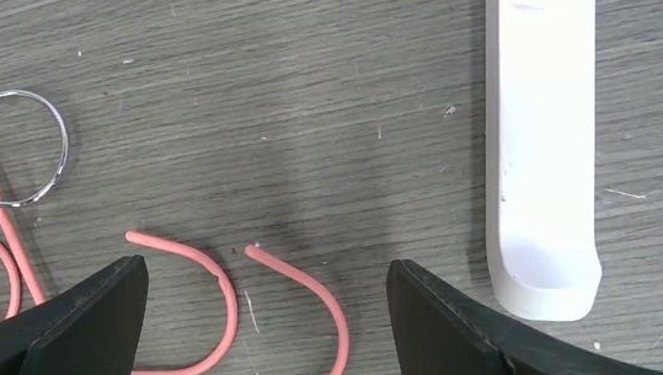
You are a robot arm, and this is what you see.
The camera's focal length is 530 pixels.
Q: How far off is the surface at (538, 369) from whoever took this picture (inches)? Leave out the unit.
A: 2.9
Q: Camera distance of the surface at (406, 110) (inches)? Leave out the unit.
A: 7.9
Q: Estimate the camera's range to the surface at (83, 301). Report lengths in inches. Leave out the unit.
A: 4.0
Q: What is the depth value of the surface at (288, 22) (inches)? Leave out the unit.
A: 8.0
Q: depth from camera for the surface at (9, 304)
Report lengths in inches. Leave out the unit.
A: 8.2
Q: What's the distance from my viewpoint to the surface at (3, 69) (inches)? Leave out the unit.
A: 8.3
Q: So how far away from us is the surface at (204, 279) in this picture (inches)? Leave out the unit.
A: 8.0
